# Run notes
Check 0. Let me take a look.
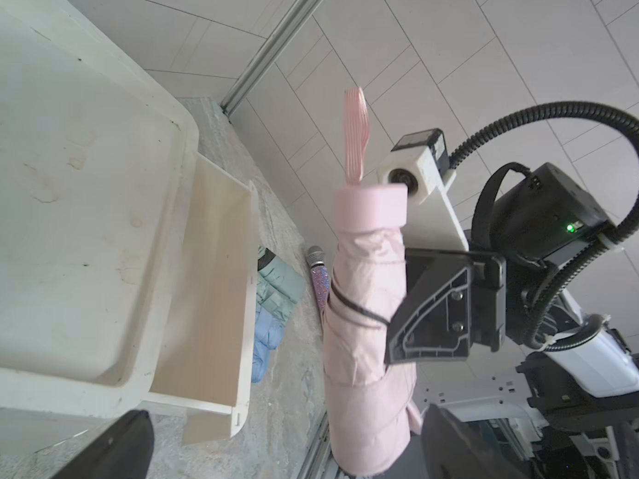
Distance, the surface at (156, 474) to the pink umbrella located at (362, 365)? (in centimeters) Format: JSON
{"value_cm": 36.3}
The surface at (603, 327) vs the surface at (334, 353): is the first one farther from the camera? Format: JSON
{"value": true}
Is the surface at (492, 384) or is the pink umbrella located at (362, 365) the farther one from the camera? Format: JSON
{"value": "surface at (492, 384)"}
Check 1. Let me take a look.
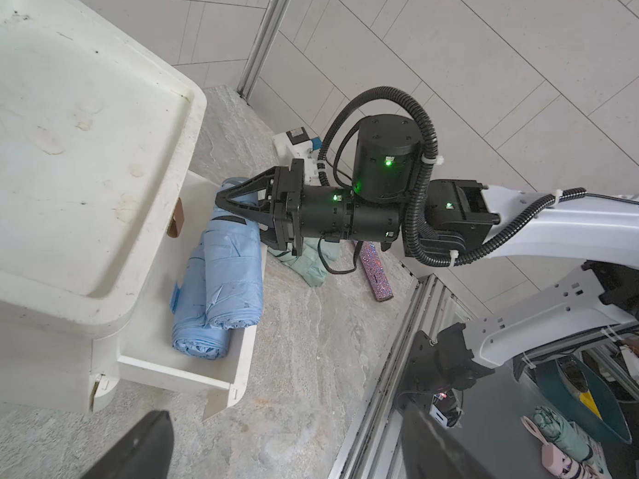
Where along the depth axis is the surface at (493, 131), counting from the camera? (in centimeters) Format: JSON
{"value_cm": 69.3}
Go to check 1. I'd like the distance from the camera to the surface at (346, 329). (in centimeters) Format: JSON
{"value_cm": 60.9}
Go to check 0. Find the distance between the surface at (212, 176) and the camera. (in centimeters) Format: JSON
{"value_cm": 35.3}
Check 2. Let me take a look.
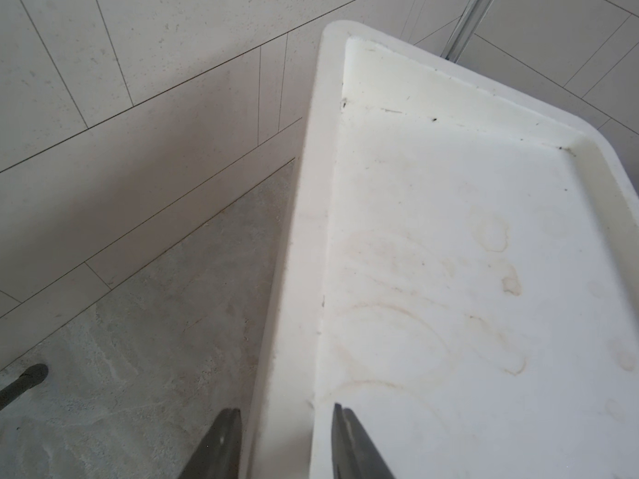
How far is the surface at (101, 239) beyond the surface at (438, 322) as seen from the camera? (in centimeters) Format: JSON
{"value_cm": 14.6}
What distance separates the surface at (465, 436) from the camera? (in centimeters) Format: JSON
{"value_cm": 11.9}
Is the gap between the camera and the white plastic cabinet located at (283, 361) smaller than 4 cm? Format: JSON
{"value": false}
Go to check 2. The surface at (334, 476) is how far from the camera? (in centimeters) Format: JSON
{"value_cm": 9.4}
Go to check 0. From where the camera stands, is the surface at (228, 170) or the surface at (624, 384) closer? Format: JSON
{"value": "surface at (624, 384)"}
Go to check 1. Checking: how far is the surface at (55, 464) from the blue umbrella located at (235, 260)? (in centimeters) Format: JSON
{"value_cm": 26.8}
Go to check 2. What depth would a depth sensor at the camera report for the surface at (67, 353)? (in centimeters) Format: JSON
{"value_cm": 30.0}
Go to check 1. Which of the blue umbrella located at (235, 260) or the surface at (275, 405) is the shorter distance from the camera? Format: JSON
{"value": "blue umbrella located at (235, 260)"}
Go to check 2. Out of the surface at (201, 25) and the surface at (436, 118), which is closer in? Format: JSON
{"value": "surface at (436, 118)"}
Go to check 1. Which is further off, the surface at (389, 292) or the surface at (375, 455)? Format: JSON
{"value": "surface at (389, 292)"}
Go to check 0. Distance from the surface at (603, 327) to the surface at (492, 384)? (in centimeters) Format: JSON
{"value_cm": 20.5}
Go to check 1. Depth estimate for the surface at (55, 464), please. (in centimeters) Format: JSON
{"value_cm": 28.8}
